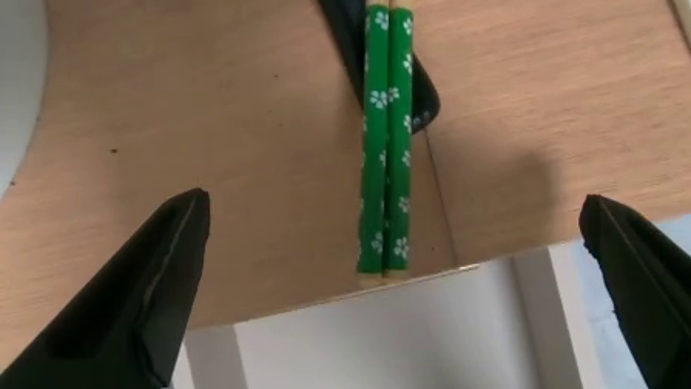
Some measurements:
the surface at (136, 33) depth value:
153 mm
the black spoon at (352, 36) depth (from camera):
142 mm
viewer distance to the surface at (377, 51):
134 mm
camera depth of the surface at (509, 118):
141 mm
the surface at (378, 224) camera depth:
128 mm
